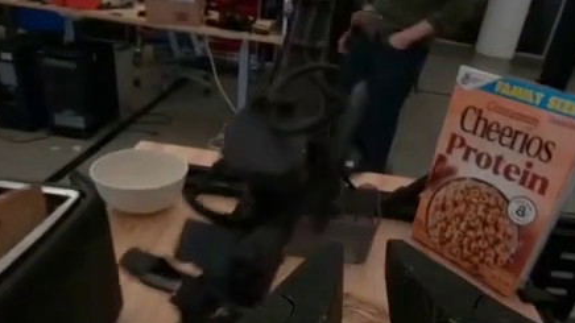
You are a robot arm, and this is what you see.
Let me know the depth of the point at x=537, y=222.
568 mm
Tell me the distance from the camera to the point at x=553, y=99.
539 mm
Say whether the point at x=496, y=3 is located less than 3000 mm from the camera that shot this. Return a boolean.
False
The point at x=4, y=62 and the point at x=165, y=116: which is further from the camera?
The point at x=165, y=116
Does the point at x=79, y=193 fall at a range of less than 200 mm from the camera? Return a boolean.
False
